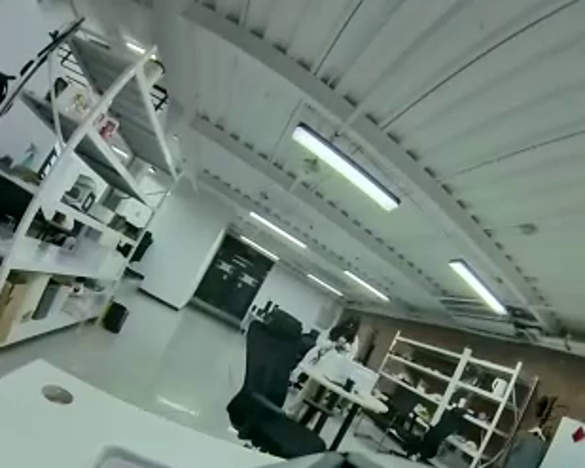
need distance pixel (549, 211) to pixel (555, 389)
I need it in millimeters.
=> 2276 mm
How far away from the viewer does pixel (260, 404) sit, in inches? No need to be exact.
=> 49 in
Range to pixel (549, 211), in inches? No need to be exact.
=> 67 in
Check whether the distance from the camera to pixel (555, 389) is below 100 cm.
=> no
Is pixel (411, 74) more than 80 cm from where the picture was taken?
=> yes
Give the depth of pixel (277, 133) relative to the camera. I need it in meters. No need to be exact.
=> 3.14 m
